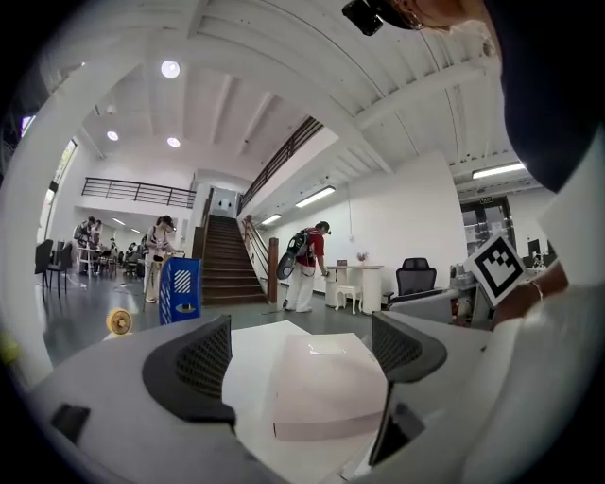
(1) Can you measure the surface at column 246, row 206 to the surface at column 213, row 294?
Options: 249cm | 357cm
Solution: 357cm
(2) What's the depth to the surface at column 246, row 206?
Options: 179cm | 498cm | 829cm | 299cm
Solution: 498cm
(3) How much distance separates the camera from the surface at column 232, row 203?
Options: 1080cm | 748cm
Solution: 748cm
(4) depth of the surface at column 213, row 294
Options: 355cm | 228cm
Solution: 228cm
